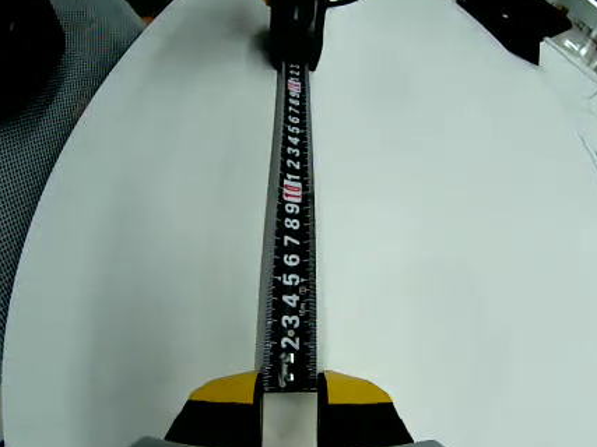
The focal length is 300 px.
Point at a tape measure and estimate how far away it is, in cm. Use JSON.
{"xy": [290, 317], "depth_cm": 13.0}
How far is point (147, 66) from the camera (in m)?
0.241
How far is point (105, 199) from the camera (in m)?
0.169
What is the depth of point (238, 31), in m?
0.270
